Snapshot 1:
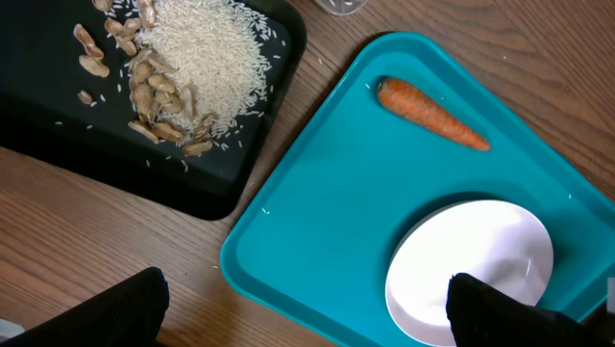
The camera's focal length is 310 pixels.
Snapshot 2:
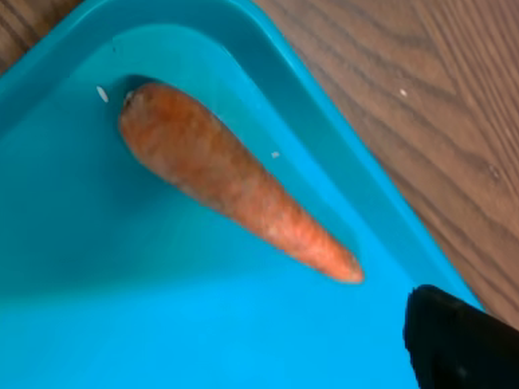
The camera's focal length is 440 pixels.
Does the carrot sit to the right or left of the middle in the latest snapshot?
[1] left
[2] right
1
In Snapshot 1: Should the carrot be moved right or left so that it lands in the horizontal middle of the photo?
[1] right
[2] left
2
